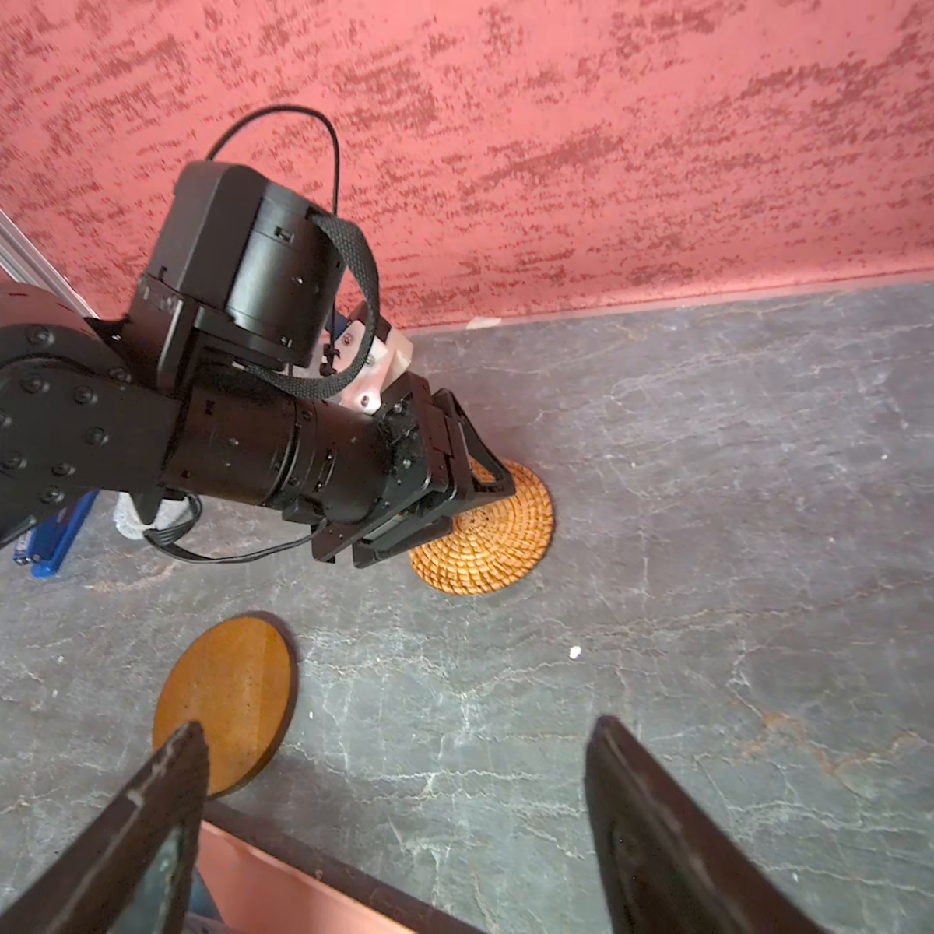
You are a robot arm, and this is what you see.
The straight-line distance between the gripper tips and the brown disc at pixel x=229, y=686 is 310 millimetres.
